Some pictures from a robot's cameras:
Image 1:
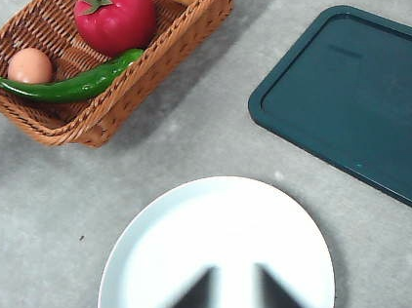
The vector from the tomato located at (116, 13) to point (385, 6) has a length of 0.273 meters.
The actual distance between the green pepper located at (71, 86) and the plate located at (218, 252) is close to 0.234 meters.
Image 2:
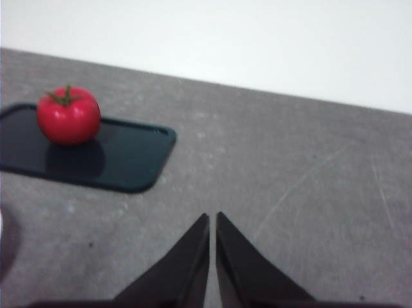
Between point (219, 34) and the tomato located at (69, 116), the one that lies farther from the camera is point (219, 34).
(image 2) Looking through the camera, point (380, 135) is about 0.579 meters away.
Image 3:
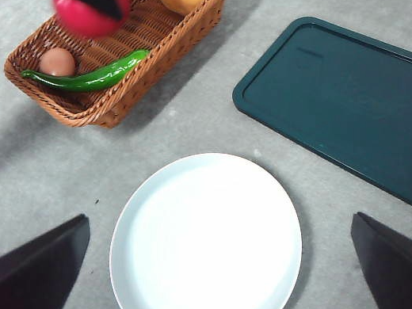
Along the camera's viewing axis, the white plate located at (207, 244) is 0.353 meters out.
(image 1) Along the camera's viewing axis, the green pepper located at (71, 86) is 0.464 meters out.
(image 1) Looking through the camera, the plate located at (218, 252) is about 0.360 meters away.
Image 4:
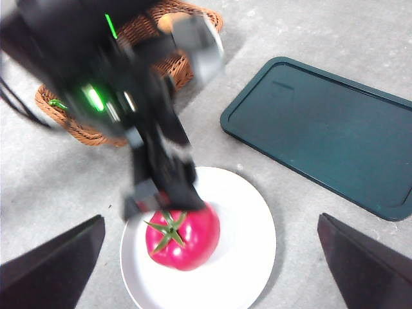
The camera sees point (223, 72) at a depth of 0.490 meters.
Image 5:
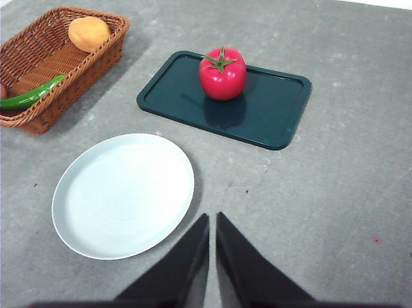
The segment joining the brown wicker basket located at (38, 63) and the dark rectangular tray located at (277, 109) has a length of 0.473 meters.
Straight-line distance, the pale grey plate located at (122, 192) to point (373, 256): 0.315 meters.
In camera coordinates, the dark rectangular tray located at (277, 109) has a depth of 0.464 meters.
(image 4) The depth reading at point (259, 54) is 0.493 meters.
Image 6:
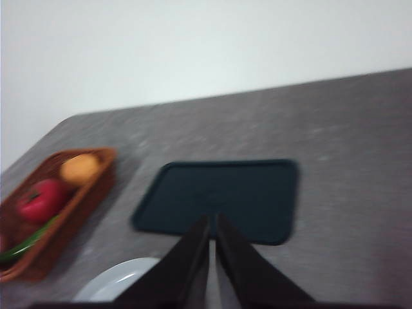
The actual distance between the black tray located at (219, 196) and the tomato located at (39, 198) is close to 0.310 meters.
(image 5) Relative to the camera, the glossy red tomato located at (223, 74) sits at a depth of 0.438 meters.
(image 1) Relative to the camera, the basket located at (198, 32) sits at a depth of 0.473 meters.
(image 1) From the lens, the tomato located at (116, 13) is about 0.448 meters away.
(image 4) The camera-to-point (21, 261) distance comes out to 0.084 meters.
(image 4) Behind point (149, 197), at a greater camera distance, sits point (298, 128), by 0.193 meters.
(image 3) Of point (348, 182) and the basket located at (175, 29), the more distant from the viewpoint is the basket located at (175, 29).
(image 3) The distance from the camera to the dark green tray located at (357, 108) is 0.380 meters.
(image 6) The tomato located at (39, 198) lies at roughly 0.503 meters from the camera.
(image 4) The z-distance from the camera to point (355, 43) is 0.459 meters.
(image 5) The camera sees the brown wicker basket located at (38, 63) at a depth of 0.576 meters.
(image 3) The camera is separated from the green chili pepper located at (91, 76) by 0.457 meters.
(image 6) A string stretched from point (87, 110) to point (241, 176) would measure 0.687 meters.
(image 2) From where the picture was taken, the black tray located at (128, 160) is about 0.385 meters away.
